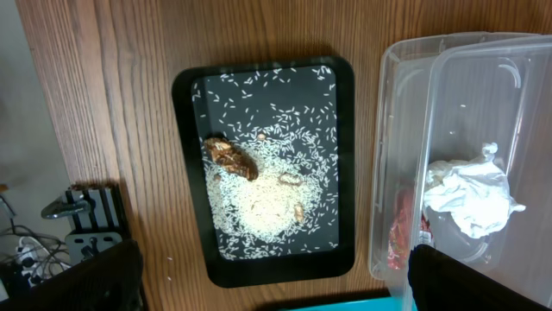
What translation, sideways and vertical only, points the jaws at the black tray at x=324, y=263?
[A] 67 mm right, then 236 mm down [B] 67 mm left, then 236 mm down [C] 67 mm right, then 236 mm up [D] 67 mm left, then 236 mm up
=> A
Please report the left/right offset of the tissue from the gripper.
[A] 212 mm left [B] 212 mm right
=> B
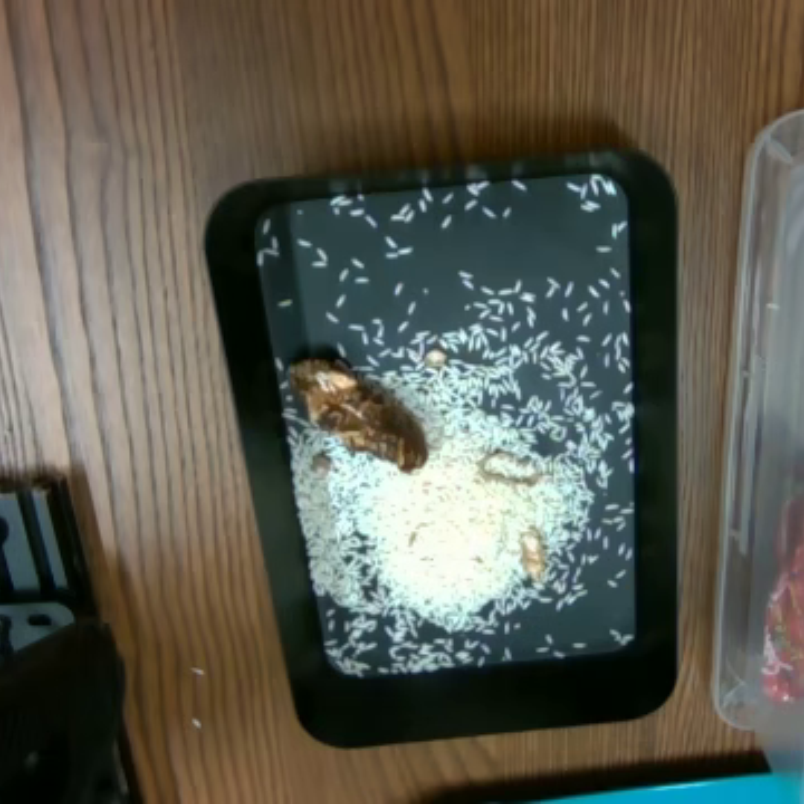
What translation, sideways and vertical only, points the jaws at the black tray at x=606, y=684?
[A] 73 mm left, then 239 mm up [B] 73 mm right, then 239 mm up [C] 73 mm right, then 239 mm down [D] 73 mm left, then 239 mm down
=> C
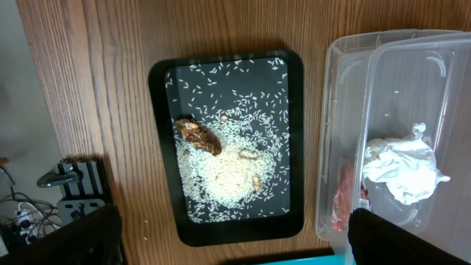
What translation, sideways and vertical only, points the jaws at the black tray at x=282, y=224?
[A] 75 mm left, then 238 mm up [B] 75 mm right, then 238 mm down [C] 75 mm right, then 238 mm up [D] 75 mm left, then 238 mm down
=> B
